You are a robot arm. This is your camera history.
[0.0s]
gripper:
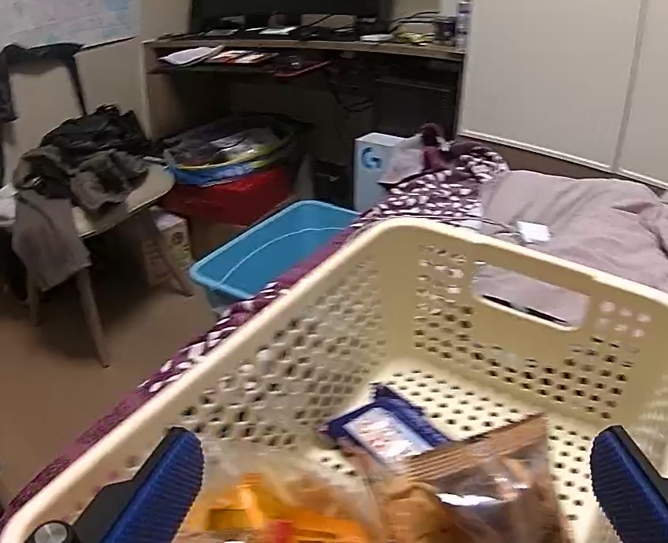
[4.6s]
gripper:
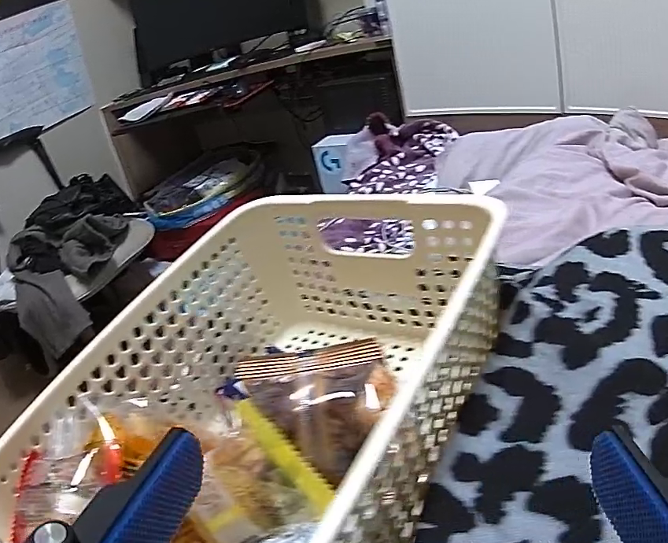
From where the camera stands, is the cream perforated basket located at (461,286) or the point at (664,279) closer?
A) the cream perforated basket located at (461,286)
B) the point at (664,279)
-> A) the cream perforated basket located at (461,286)
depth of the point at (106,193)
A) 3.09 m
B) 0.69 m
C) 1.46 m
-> C) 1.46 m
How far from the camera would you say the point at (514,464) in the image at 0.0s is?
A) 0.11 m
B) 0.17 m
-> B) 0.17 m
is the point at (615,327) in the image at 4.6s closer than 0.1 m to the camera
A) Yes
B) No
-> B) No
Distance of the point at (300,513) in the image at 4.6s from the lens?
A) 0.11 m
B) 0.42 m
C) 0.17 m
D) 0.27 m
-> C) 0.17 m
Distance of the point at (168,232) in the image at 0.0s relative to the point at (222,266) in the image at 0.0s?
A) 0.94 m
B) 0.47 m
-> B) 0.47 m
